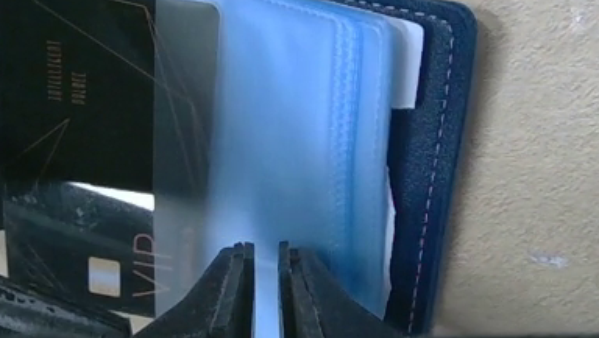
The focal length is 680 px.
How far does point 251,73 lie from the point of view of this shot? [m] ~0.143m
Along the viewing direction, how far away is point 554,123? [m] ~0.123m
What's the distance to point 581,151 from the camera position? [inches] ~4.8in
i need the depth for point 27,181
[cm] ~16.8cm
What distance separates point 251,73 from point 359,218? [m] ~0.038m
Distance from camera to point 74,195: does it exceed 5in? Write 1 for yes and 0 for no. 1
